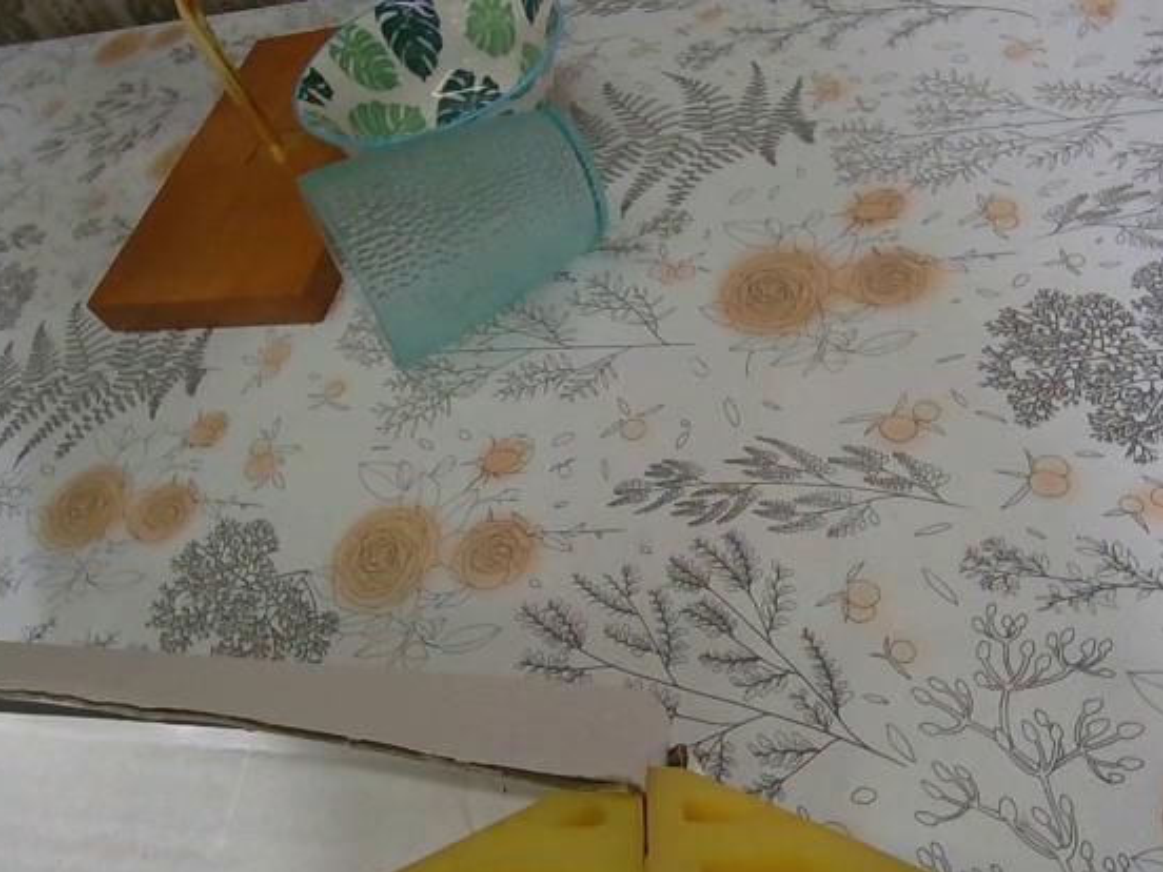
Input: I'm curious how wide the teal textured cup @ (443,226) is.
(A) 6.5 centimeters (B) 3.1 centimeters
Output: A
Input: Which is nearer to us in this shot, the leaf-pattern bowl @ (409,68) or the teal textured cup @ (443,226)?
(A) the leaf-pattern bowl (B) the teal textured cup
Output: B
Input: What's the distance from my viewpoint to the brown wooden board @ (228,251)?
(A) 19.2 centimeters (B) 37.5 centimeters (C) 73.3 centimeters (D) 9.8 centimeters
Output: B
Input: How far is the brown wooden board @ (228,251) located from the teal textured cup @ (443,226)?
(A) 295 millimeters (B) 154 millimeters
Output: B
